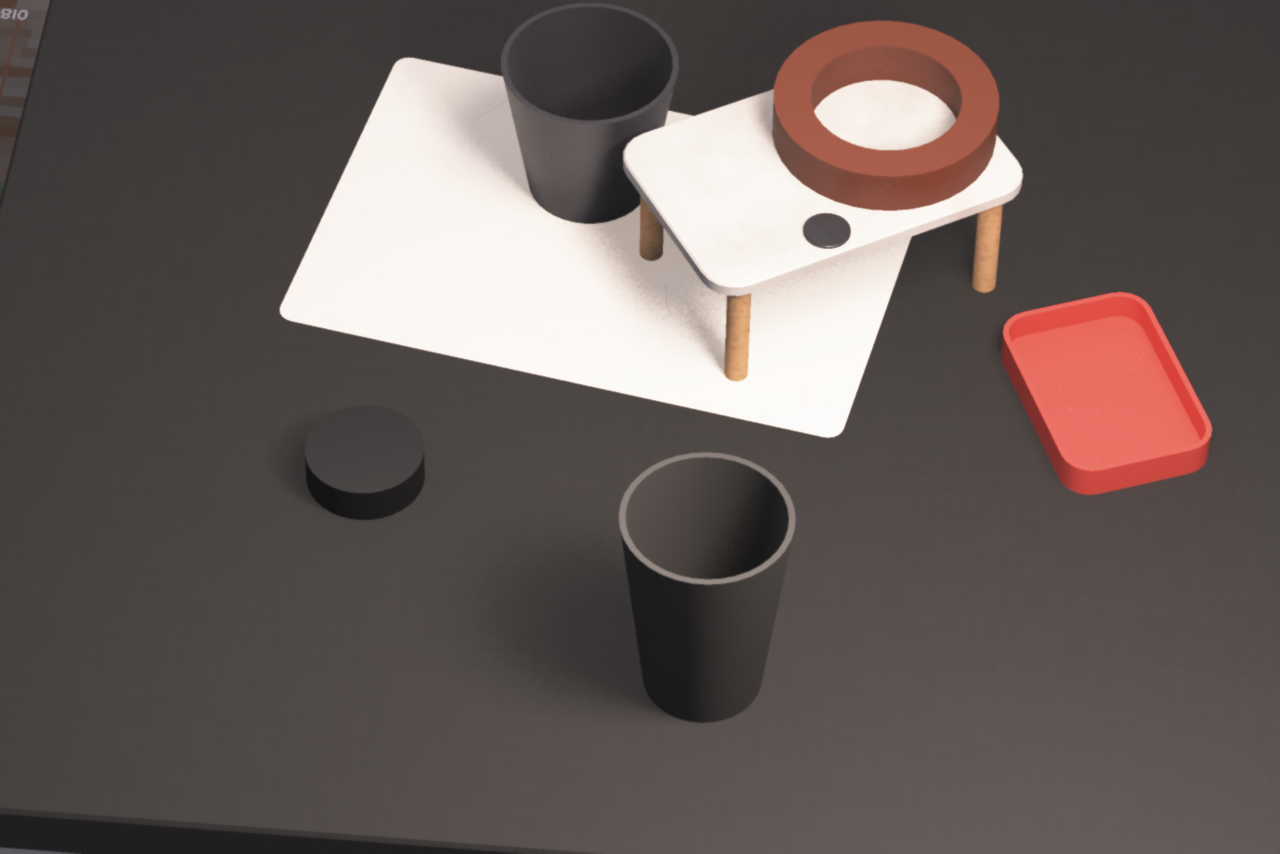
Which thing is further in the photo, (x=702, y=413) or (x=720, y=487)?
(x=702, y=413)

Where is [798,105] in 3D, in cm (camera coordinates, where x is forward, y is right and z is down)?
(247.8, 7.9, -16.1)

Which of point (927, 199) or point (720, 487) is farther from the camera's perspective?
point (927, 199)

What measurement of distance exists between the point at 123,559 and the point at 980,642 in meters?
0.42

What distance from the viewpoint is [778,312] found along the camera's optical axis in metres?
2.52

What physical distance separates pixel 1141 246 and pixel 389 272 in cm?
38.7

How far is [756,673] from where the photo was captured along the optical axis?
232.5 centimetres

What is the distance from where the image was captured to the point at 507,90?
98.96 inches

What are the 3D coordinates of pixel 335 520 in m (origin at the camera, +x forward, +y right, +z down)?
(2.420, -0.149, 0.046)

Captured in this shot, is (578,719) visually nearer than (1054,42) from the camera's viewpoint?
Yes

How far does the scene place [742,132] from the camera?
8.200ft

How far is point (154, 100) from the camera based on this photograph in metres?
2.62

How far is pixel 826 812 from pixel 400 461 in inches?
11.27

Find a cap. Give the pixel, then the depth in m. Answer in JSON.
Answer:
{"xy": [365, 462], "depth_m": 2.419}

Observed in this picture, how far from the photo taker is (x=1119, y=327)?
2.51 metres

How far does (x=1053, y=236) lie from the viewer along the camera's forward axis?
2.56 metres

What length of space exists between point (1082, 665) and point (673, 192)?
1.050 feet

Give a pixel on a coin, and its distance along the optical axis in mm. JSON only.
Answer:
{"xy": [826, 230], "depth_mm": 2450}

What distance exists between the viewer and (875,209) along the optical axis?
96.93 inches
